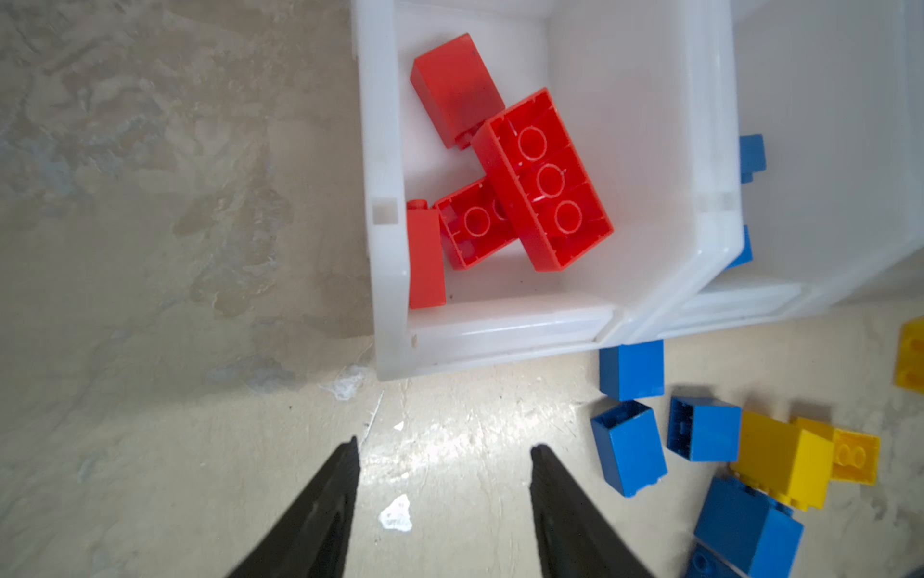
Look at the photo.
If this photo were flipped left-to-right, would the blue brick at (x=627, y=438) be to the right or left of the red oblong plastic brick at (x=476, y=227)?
left

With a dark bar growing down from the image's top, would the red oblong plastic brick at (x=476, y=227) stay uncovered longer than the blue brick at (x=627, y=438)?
no

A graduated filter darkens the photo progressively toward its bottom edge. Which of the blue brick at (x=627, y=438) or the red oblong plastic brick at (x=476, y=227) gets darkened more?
the blue brick

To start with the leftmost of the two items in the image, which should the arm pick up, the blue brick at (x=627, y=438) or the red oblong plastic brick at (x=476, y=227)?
the red oblong plastic brick

